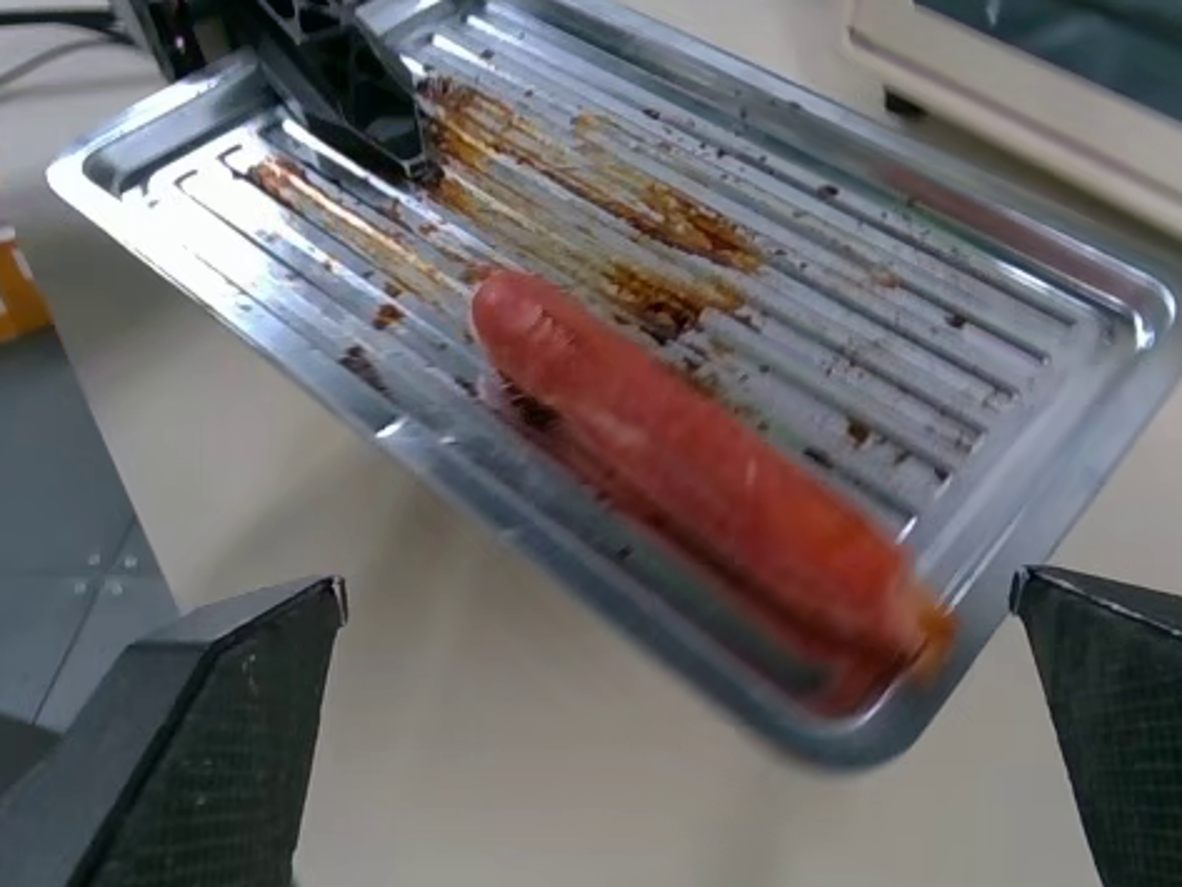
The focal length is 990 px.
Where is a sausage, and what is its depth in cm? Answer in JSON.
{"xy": [663, 448], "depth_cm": 17.2}
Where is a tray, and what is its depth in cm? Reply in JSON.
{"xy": [958, 351], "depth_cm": 20.4}
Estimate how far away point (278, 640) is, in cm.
8.5
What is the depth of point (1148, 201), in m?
0.298
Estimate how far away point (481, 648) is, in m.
0.214
